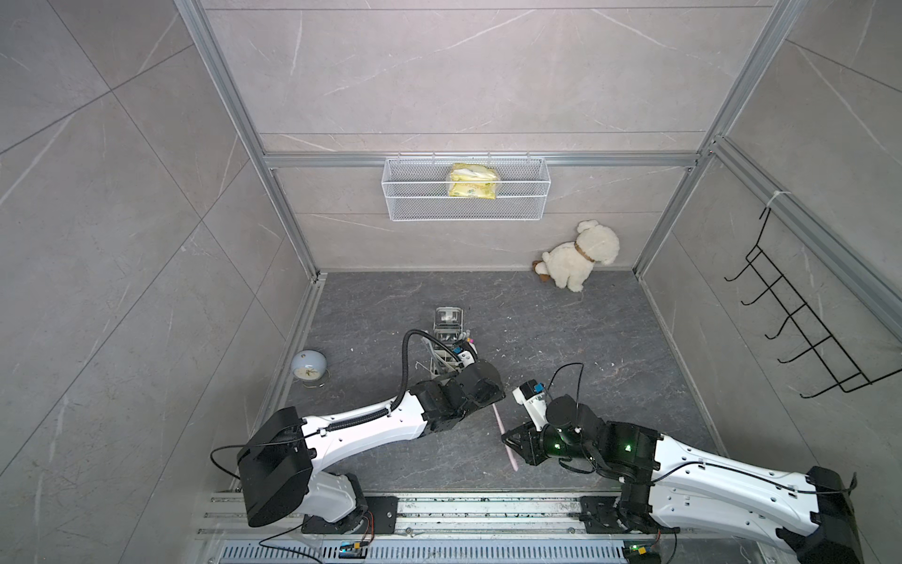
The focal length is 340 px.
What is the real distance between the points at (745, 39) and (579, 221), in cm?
52.8
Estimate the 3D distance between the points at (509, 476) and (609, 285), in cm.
73.0
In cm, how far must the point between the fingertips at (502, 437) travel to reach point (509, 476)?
14.9
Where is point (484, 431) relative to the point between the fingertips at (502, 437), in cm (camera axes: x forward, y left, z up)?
14.6, 2.9, -4.4
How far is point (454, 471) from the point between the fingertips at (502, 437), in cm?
17.6
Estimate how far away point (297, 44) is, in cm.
74.7
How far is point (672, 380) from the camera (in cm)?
96.9
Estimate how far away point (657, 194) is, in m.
1.040
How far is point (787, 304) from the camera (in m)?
0.721
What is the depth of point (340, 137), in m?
0.906
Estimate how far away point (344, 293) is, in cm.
117.5
